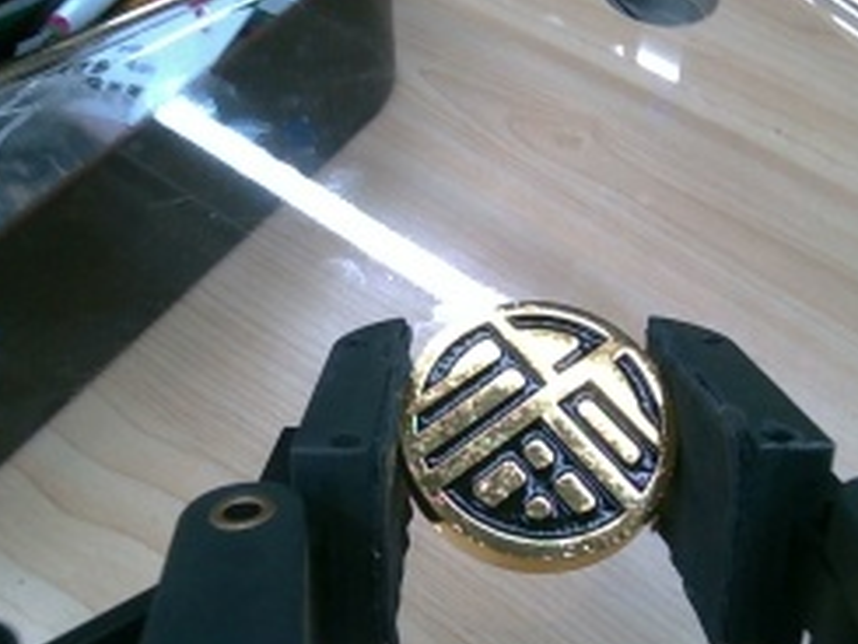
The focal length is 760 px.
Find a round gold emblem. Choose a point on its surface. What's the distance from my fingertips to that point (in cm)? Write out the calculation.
Where the fingertips would meet: pixel (524, 369), depth ≈ 11.2 cm
Round gold emblem: pixel (534, 439), depth ≈ 9.0 cm
Ahead = object depth - fingertip depth = 9.0 - 11.2 = -2.2 cm
Right of the fingertips ≈ -0.1 cm
Down from the fingertips ≈ 0.7 cm
Total distance = √(ahead² + right² + down²) = √((-2.2)² + (-0.1)² + 0.7²) = 2.3 cm
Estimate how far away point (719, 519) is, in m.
0.078
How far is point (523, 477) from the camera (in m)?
0.088
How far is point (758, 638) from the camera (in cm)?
7.7
